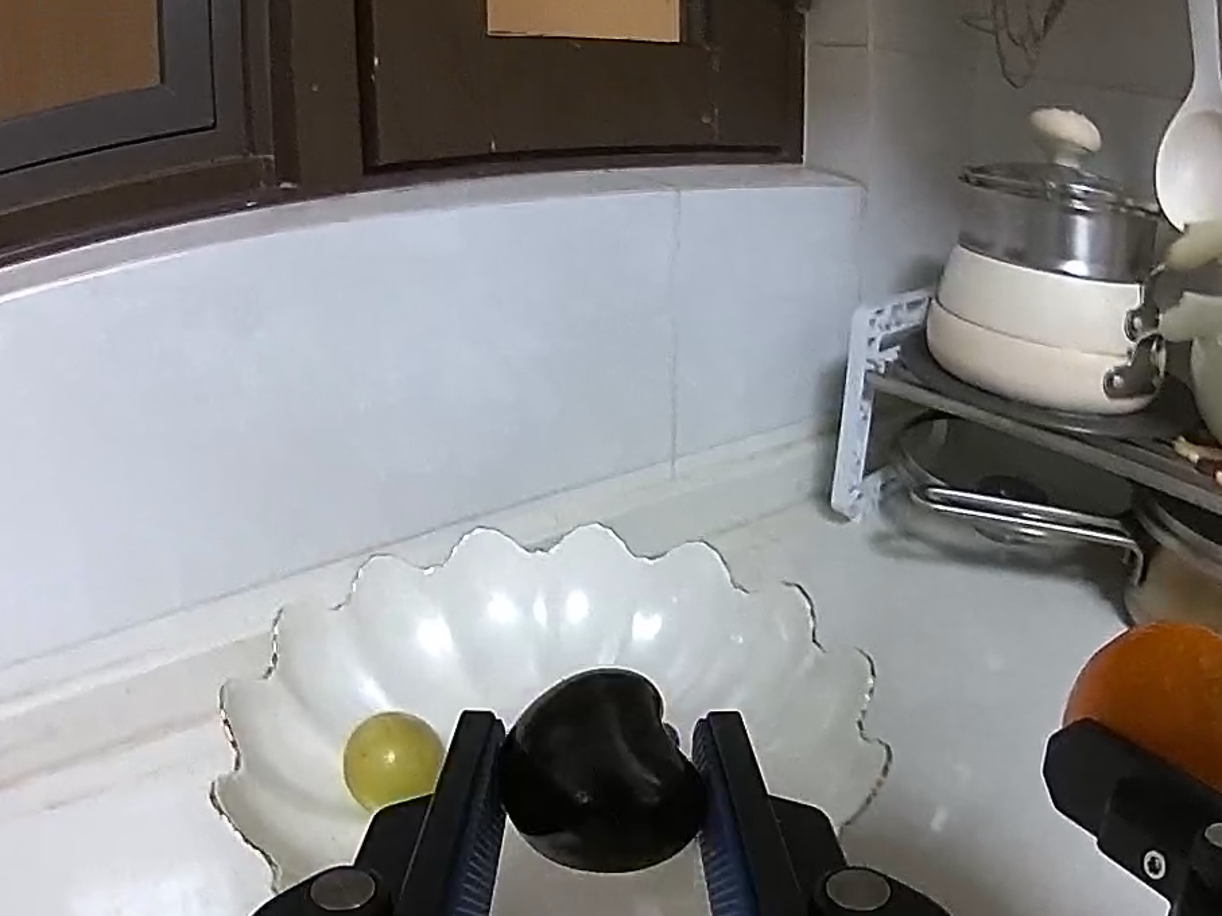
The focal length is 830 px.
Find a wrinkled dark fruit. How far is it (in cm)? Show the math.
Location: (596, 777)
Edge pixels: (512, 823), (674, 738)
Apparent size = sqrt((674 - 512)^2 + (823 - 738)^2) = 183 px
Actual size ≈ 2.5 cm
Distance from the camera = focal length * actual size / apparent size = 830 * 2.5 / 183 = 11.3 cm
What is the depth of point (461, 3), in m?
0.42
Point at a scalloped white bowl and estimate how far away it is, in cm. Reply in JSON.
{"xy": [476, 632], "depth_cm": 44.1}
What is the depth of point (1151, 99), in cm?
40.8
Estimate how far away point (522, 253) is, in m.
0.44
